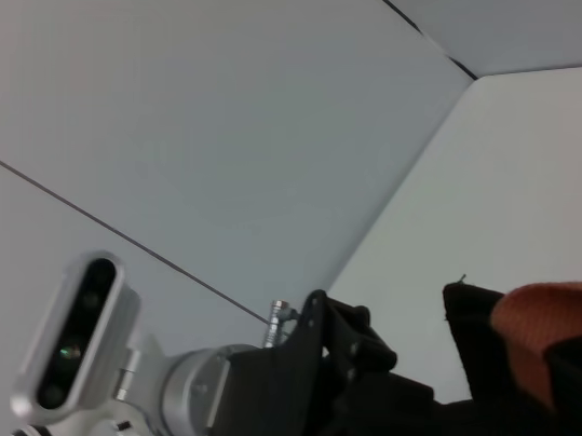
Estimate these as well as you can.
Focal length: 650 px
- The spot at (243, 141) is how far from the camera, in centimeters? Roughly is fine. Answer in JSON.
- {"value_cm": 79}
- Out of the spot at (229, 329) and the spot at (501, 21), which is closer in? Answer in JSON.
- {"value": "spot at (501, 21)"}
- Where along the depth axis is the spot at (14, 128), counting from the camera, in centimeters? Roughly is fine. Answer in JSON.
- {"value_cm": 71}
